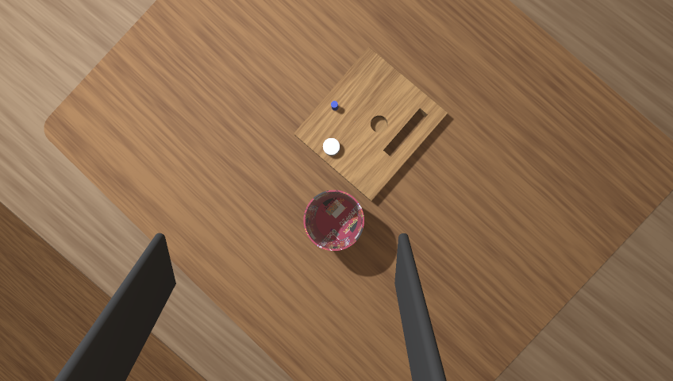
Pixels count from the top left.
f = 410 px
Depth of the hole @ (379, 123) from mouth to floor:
1.0 centimeters
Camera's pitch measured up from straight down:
4 degrees
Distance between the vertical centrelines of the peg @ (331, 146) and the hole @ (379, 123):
5.3 centimeters
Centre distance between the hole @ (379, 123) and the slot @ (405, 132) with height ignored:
2.8 centimeters
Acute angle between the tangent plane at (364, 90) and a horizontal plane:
0 degrees
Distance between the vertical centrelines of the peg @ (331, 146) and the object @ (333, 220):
7.2 centimeters
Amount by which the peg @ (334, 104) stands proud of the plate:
1.3 centimeters
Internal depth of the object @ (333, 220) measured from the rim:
5.1 centimeters
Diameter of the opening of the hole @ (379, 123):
1.8 centimeters
